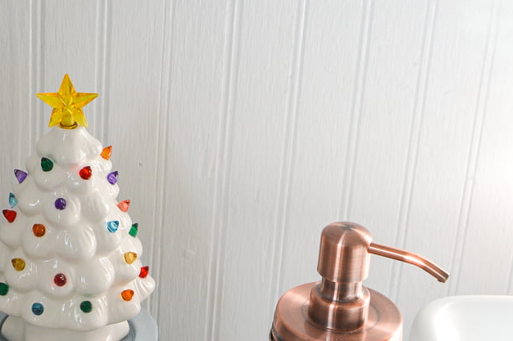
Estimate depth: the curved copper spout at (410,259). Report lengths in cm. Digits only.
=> 76.1
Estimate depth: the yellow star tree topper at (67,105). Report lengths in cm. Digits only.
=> 82.3
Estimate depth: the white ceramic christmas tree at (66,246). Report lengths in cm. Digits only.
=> 82.4
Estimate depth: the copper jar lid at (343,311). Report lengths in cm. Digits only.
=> 75.3
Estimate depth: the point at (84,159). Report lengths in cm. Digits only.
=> 82.6
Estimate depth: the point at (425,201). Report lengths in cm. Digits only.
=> 98.9
